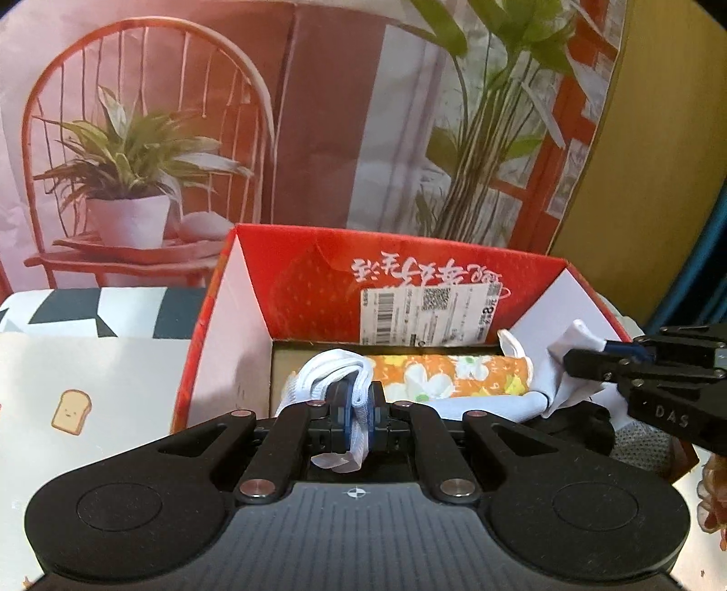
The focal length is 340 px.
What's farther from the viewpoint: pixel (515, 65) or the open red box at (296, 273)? pixel (515, 65)
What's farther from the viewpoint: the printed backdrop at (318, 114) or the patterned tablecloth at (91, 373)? printed backdrop
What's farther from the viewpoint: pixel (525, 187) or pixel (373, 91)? pixel (525, 187)
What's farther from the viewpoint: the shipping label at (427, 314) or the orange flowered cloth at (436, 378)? shipping label
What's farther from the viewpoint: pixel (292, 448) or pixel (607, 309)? pixel (607, 309)
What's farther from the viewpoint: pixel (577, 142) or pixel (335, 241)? pixel (577, 142)
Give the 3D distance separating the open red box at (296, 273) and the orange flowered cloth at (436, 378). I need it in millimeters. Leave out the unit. 133
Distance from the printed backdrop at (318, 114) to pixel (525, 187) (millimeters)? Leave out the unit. 342
